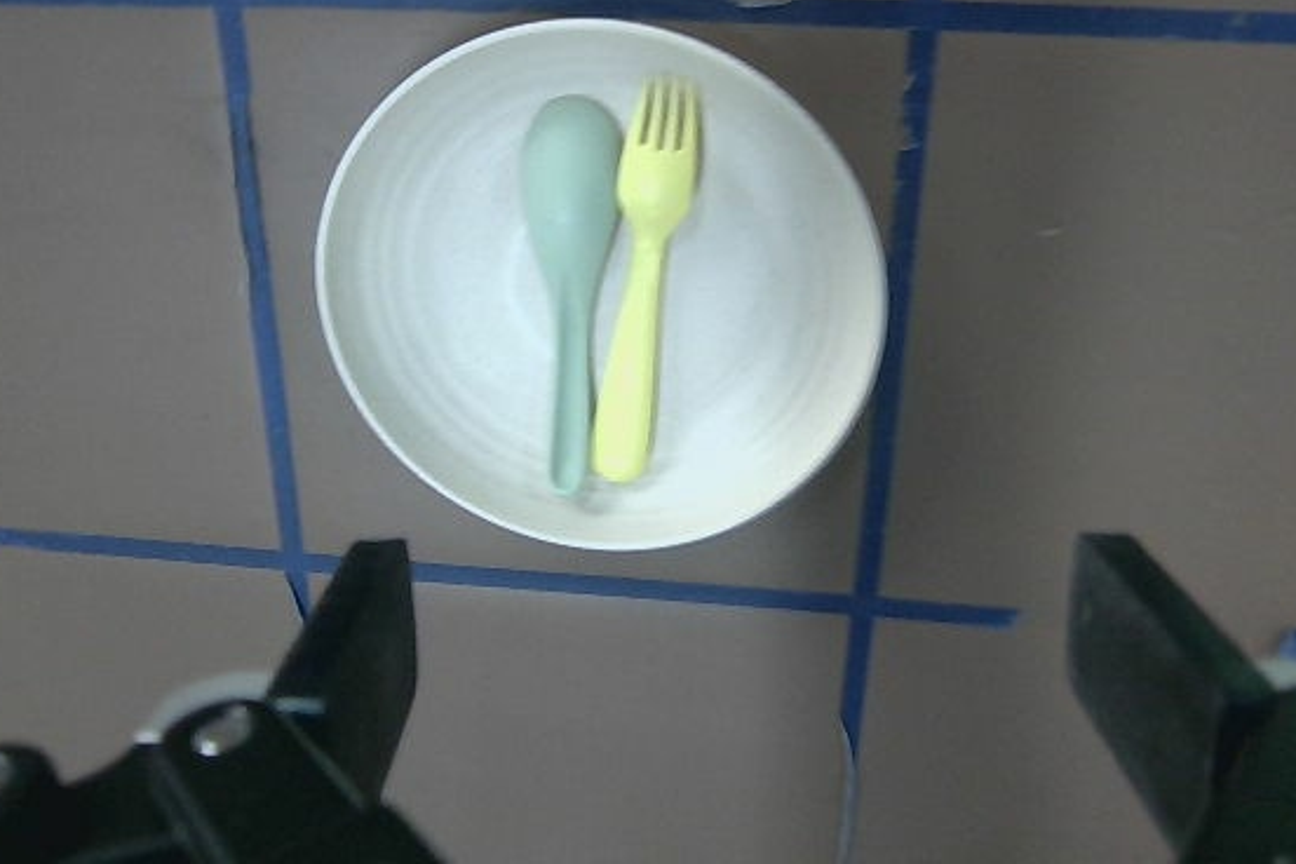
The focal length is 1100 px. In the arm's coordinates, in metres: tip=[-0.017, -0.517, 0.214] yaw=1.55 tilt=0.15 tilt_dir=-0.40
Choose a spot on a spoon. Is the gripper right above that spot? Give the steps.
Spoon: pixel (571, 149)
Where the gripper would land: (745, 172)
Error right in the picture ≈ -0.059 m
Error up in the picture ≈ 0.012 m
Picture right, in the arm's axes = (cos(yaw), sin(yaw)) = (cos(1.55), sin(1.55)) = (0.021, 1.000)
Picture up, in the arm's axes = (-sin(yaw), cos(yaw)) = (-1.000, 0.021)
Move = error right · picture right + error up · picture up = -0.059 · (0.021, 1.000) + 0.012 · (-1.000, 0.021) = (-0.013, -0.059) m
Goal = tip + move = (-0.017, -0.517) + (-0.013, -0.059) = (-0.030, -0.576) m
Length of the move = √((-0.013)² + (-0.059)²) = 0.060 m
Lined up (within 0.02 m)? 0.060 ≥ 0.02, so no
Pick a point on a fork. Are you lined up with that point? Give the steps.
Fork: pixel (658, 160)
Where the gripper would land: (745, 172)
Error right in the picture ≈ -0.030 m
Error up in the picture ≈ 0.007 m
Picture right, in the arm's axes = (cos(yaw), sin(yaw)) = (cos(1.55), sin(1.55)) = (0.021, 1.000)
Picture up, in the arm's axes = (-sin(yaw), cos(yaw)) = (-1.000, 0.021)
Move = error right · picture right + error up · picture up = -0.030 · (0.021, 1.000) + 0.007 · (-1.000, 0.021) = (-0.008, -0.030) m
Goal = tip + move = (-0.017, -0.517) + (-0.008, -0.030) = (-0.025, -0.547) m
Length of the move = √((-0.008)² + (-0.030)²) = 0.031 m
Lined up (within 0.02 m)? 0.031 ≥ 0.02, so no
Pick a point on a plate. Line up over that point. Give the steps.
Plate: pixel (435, 313)
Where the gripper would land: (745, 172)
Error right in the picture ≈ -0.116 m
Error up in the picture ≈ -0.053 m
Picture right, in the arm's axes = (cos(yaw), sin(yaw)) = (cos(1.55), sin(1.55)) = (0.021, 1.000)
Picture up, in the arm's axes = (-sin(yaw), cos(yaw)) = (-1.000, 0.021)
Move = error right · picture right + error up · picture up = -0.116 · (0.021, 1.000) + (-0.053) · (-1.000, 0.021) = (0.051, -0.117) m
Goal = tip + move = (-0.017, -0.517) + (0.051, -0.117) = (0.034, -0.634) m
Length of the move = √(0.051² + (-0.117)²) = 0.128 m
Already lined up (within 0.02 m)? 0.128 ≥ 0.02, so no
